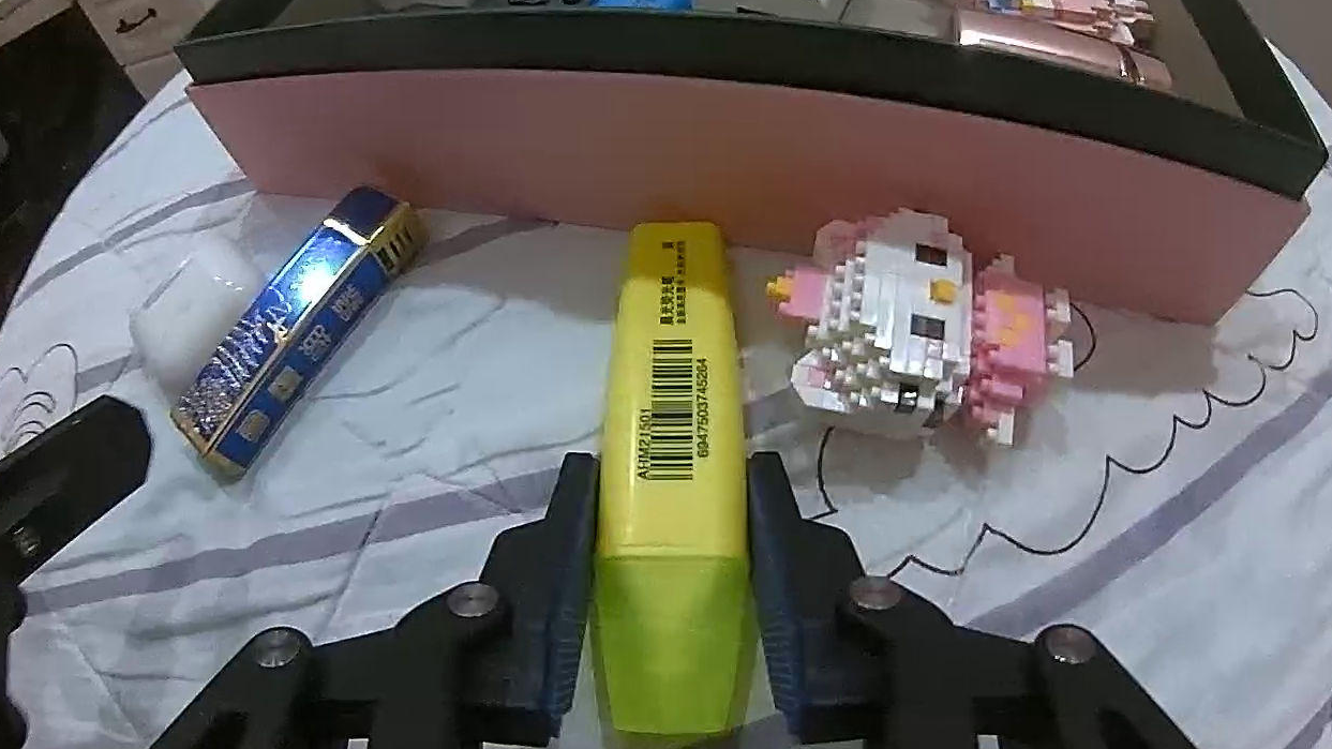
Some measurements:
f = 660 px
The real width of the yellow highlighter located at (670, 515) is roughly 24 millimetres.
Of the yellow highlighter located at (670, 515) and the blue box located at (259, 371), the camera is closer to the yellow highlighter.
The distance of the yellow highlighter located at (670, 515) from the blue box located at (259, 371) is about 97 millimetres.
